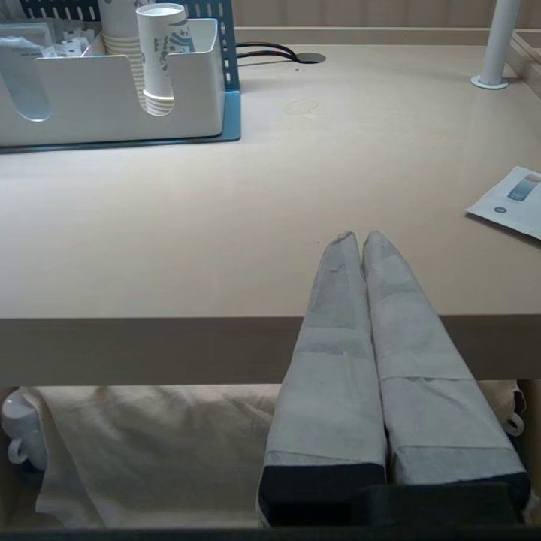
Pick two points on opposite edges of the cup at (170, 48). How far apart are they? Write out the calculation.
True span ≈ 5.5 cm
Endpoints: (143, 52), (194, 46)
Span in the image = √((194 − 143)² + (52 − 46)²) = 51 px
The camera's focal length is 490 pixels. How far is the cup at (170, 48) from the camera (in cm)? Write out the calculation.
Distance = focal length × true span / span in the image = 490 × 5.5 / 51 = 52.8 cm
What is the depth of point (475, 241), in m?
0.455
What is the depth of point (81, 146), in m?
0.584
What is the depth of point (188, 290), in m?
0.403
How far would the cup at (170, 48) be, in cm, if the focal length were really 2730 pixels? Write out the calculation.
Distance = focal length × true span / span in the image = 2730 × 5.5 / 51 = 294.4 cm
